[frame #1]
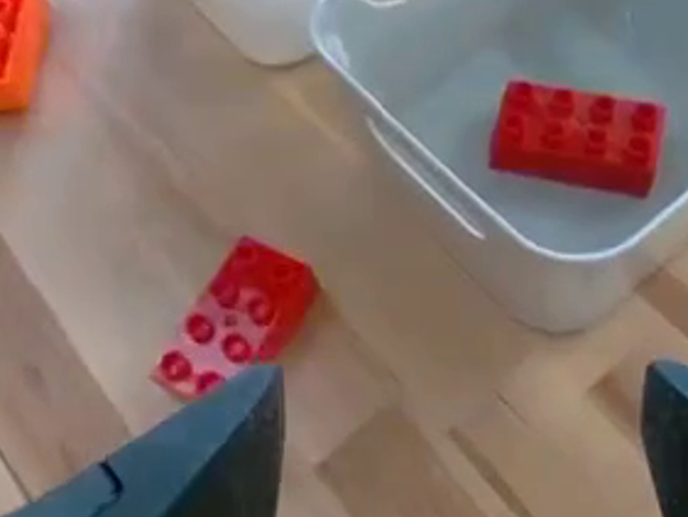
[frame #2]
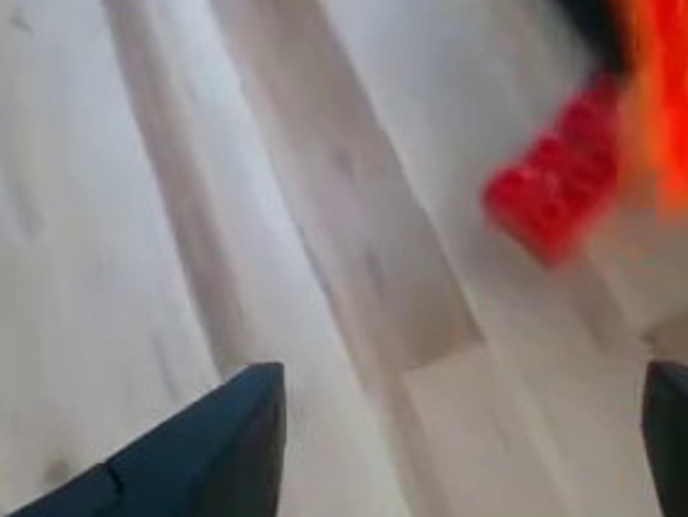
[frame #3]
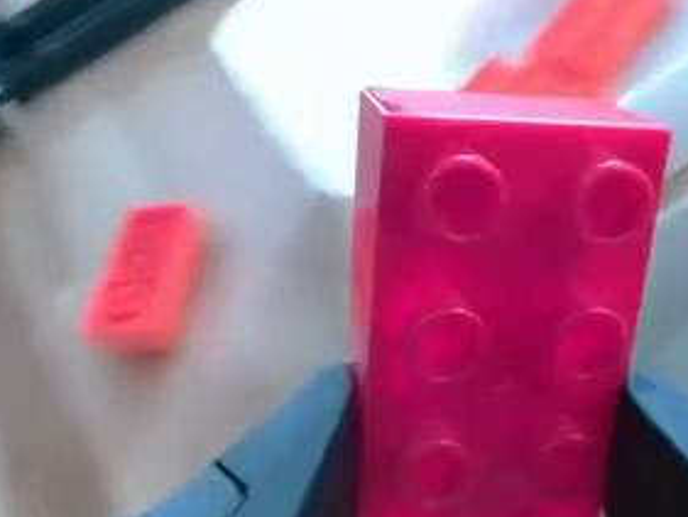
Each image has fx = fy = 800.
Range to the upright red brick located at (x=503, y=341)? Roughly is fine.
Somewhere near 89 millimetres.
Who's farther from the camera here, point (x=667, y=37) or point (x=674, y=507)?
Point (x=667, y=37) is farther.
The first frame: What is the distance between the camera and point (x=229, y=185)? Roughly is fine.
I'd estimate 347 millimetres.
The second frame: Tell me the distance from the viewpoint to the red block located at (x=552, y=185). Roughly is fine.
Close to 251 millimetres.
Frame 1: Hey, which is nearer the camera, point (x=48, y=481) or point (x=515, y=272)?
That's point (x=515, y=272).
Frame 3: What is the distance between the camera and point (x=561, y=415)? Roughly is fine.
91 millimetres from the camera.
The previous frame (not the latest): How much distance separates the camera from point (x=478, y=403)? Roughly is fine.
Depth: 252 millimetres.
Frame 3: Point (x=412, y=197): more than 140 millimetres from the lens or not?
no
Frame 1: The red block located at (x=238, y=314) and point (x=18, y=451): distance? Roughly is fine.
About 99 millimetres, straight-line.
